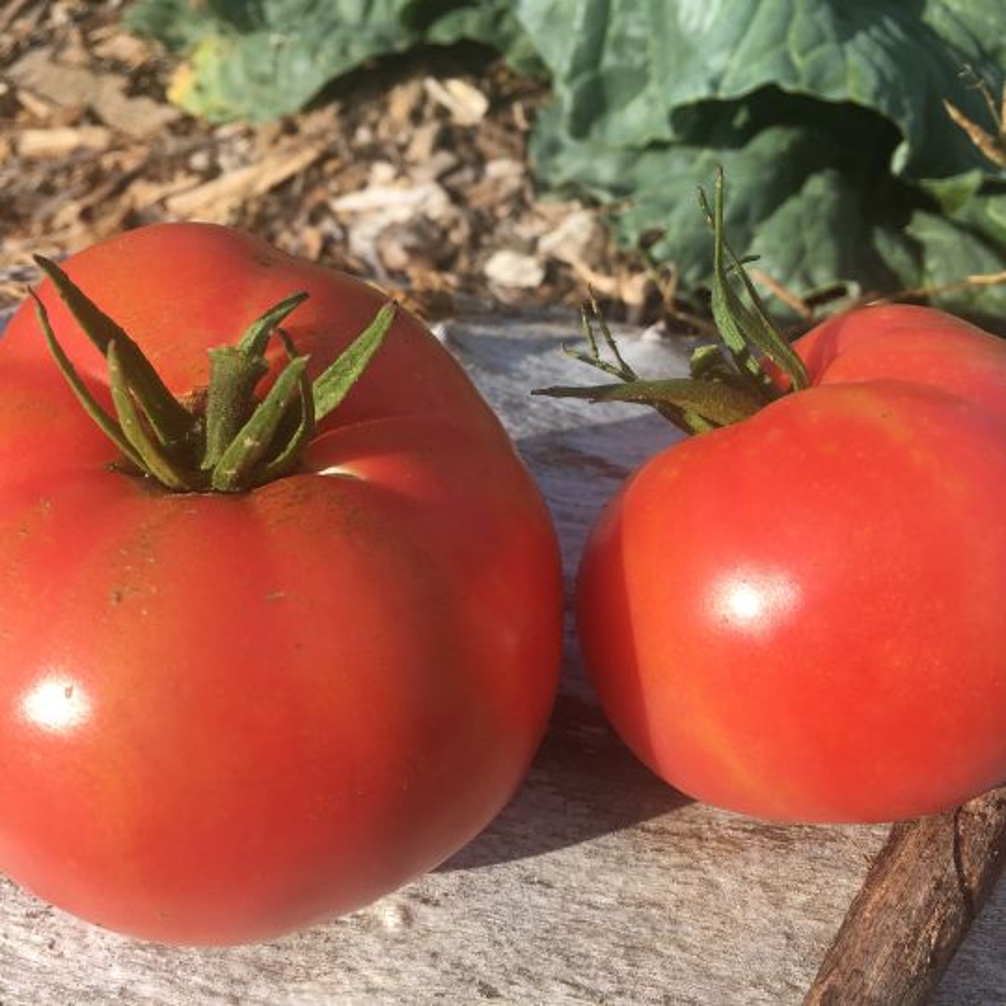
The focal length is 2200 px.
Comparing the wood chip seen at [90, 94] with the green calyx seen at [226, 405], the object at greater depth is the wood chip.
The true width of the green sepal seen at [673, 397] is 0.8 centimetres.
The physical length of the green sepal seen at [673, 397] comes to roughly 3.5 centimetres.
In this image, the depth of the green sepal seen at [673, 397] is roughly 33.2 centimetres.
